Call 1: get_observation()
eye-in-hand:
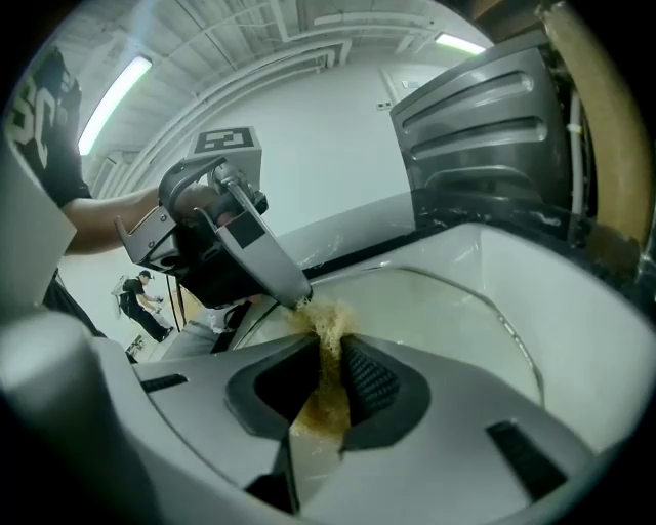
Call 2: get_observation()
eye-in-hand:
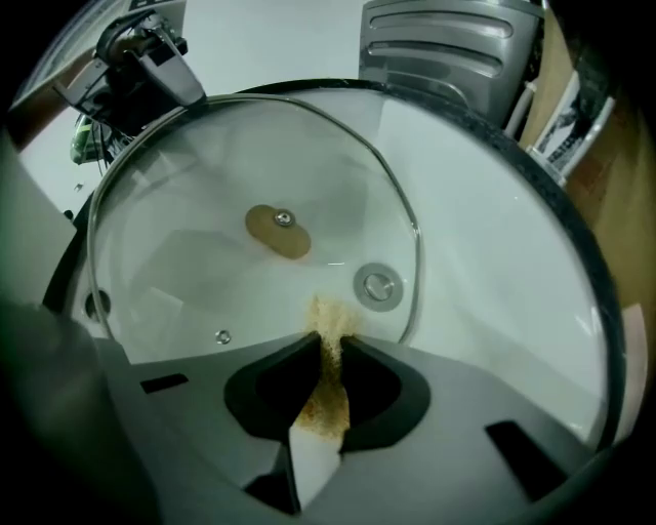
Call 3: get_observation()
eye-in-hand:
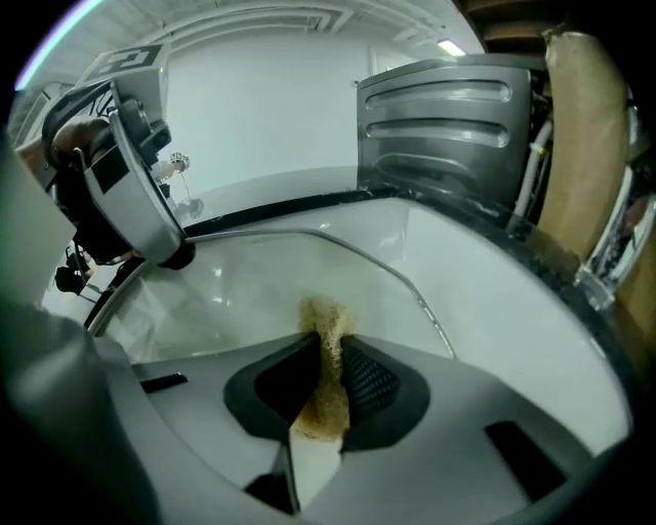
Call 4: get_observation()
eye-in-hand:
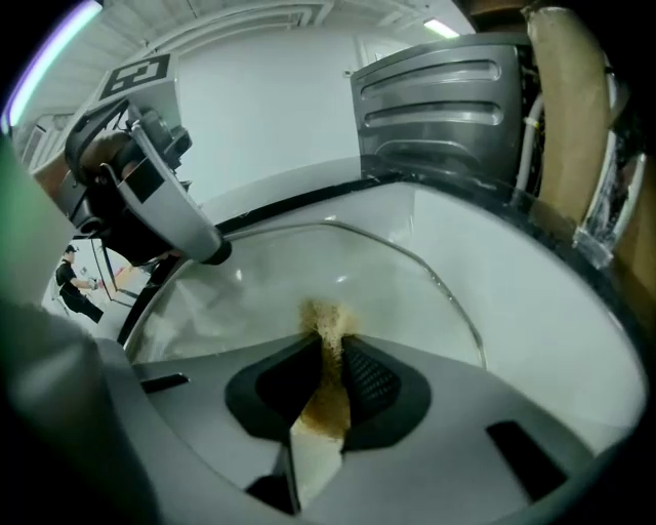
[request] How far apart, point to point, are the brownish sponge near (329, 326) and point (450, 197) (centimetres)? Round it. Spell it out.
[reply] nineteen centimetres
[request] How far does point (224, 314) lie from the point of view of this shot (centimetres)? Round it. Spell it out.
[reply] fourteen centimetres
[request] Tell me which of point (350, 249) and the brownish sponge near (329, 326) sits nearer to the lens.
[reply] the brownish sponge near (329, 326)
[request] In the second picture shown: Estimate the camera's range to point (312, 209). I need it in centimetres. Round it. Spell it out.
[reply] nineteen centimetres
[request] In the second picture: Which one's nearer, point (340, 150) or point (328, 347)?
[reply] point (328, 347)
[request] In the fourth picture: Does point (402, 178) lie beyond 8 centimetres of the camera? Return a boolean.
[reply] true
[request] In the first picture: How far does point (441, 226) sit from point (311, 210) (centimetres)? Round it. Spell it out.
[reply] forty-four centimetres
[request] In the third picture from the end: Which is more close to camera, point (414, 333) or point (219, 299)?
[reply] point (219, 299)
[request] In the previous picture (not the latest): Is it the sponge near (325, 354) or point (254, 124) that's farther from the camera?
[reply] point (254, 124)
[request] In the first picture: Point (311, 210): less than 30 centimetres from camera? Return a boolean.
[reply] false
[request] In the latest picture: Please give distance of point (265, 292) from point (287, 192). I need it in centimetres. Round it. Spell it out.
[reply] twelve centimetres
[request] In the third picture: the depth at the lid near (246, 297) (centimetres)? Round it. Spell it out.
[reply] fifteen centimetres
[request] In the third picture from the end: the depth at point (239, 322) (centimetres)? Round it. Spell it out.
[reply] thirteen centimetres
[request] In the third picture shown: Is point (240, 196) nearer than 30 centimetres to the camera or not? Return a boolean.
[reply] true
